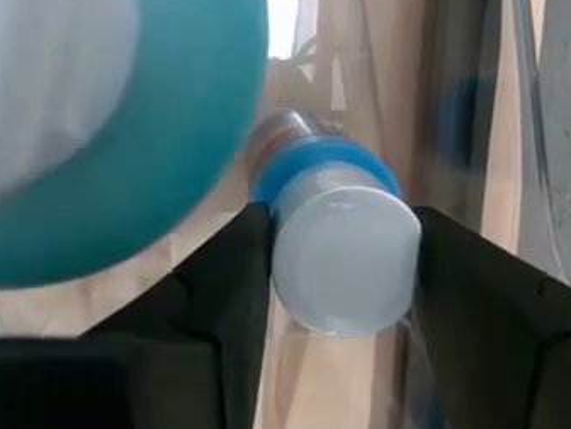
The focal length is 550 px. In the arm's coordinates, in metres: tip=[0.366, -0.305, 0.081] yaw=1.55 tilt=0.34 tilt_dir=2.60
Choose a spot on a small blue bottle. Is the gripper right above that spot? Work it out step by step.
Small blue bottle: pixel (330, 234)
Going straight down, the gripper lands at: (340, 229)
Gap right in the picture: about -0.007 m
Gap up in the picture: about 0.004 m
Picture right, in the arm's axes = (cos(yaw), sin(yaw)) = (cos(1.55), sin(1.55)) = (0.021, 1.000)
Picture up, in the arm's axes = (-sin(yaw), cos(yaw)) = (-1.000, 0.021)
Move = gap right * picture right + gap up * picture up = -0.007 * (0.021, 1.000) + 0.004 * (-1.000, 0.021) = (-0.004, -0.007) m
New position = tip + move = (0.366, -0.305) + (-0.004, -0.007) = (0.362, -0.312) m
Distance to move = sqrt((-0.004)^2 + (-0.007)^2) = 0.008 m
Lined up (within 0.02 m)? 0.008 < 0.02, so yes
